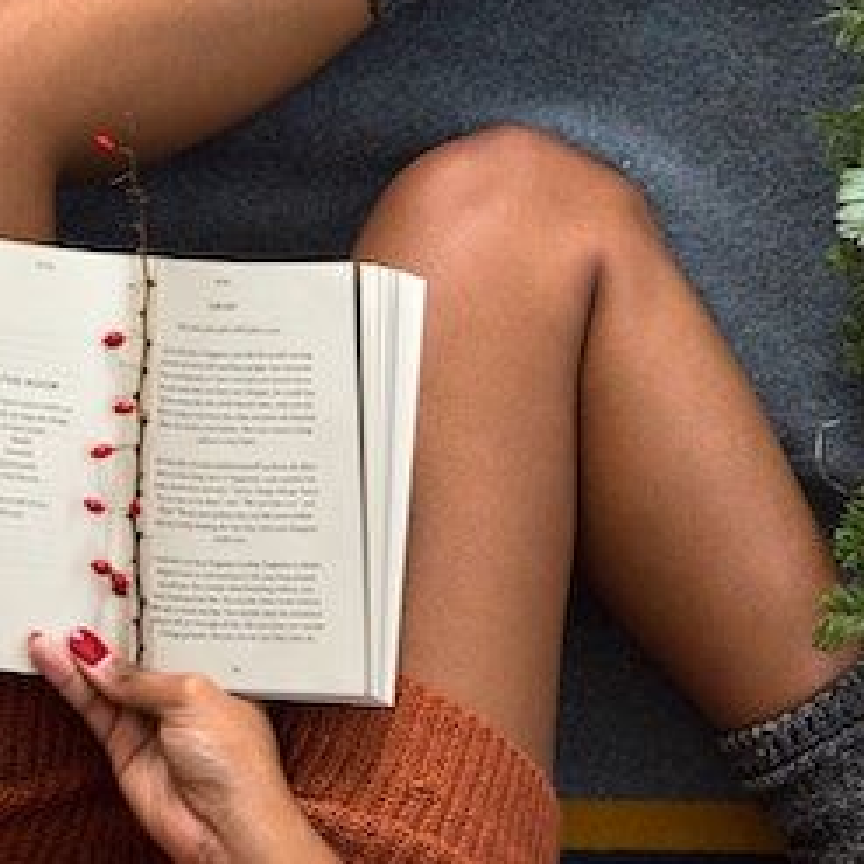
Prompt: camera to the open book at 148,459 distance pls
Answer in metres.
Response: The open book at 148,459 sits about 1.525 m away.

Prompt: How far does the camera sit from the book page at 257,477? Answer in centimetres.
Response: Close to 151.9 cm.

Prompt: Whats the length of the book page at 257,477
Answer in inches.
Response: Roughly 7.5 in at its longest.

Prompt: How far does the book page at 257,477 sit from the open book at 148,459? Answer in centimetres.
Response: About 4.9 cm.

